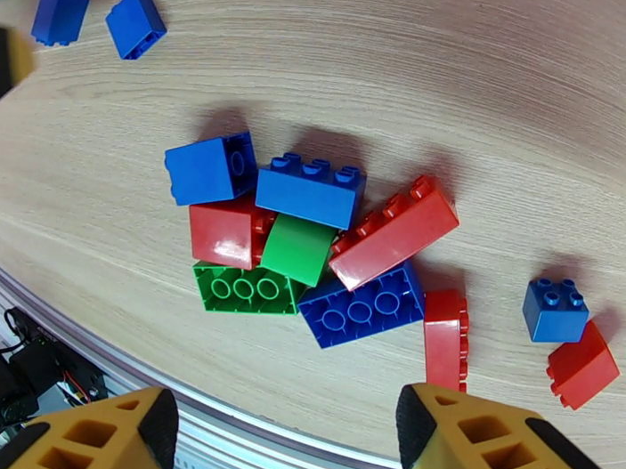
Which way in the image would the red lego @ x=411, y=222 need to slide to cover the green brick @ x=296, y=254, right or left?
Left
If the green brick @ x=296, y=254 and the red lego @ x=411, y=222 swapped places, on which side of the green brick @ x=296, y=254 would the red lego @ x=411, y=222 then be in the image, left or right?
Left
